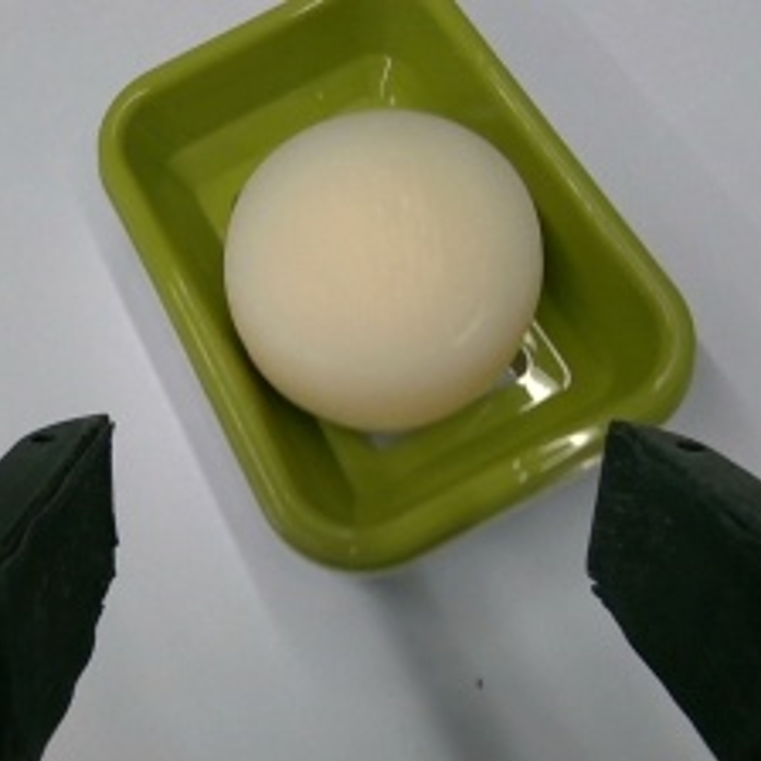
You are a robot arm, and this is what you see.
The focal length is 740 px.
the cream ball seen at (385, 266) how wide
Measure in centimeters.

roughly 6.5 cm

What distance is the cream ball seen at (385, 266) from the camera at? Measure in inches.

Looks like 5.7 in.

